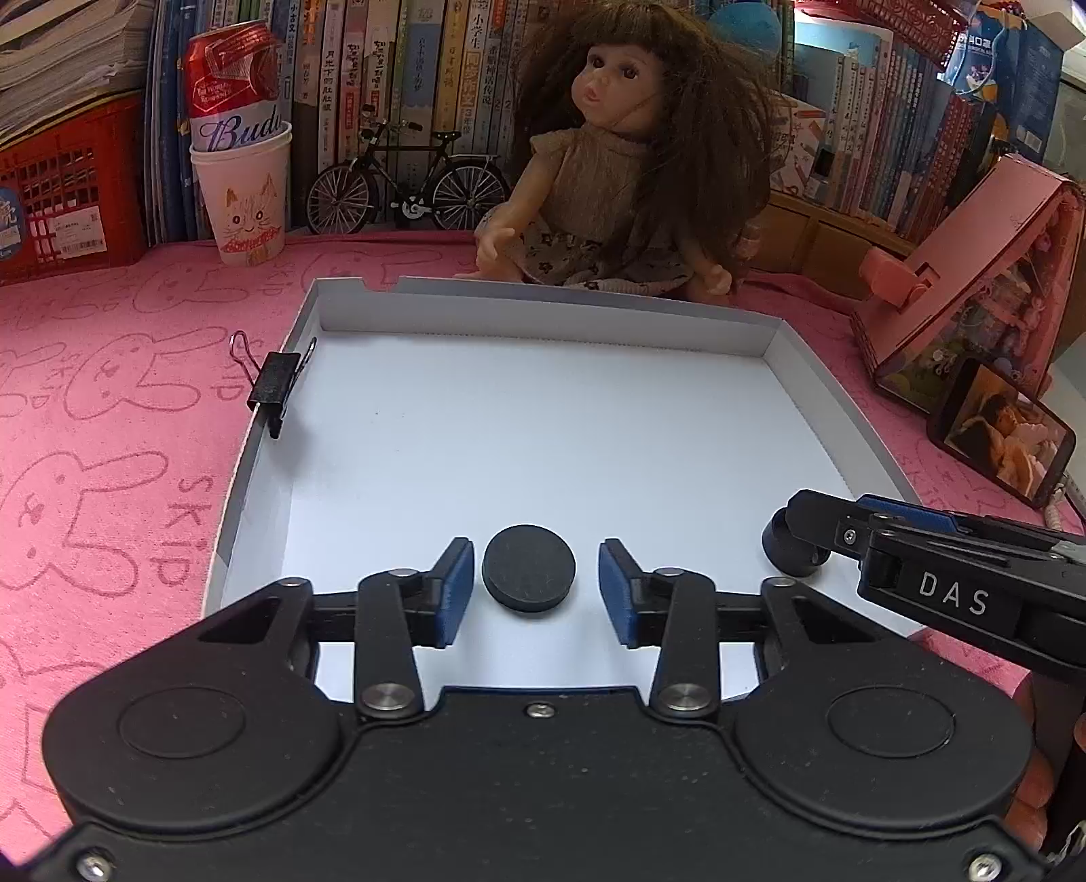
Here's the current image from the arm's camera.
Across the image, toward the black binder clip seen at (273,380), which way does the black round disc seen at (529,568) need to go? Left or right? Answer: Left.
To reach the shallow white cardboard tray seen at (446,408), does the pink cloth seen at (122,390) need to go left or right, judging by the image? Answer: Right.
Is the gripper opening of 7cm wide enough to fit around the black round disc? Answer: Yes.
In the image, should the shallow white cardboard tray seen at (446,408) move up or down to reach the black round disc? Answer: Down.
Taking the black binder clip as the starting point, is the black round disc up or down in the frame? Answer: Down.
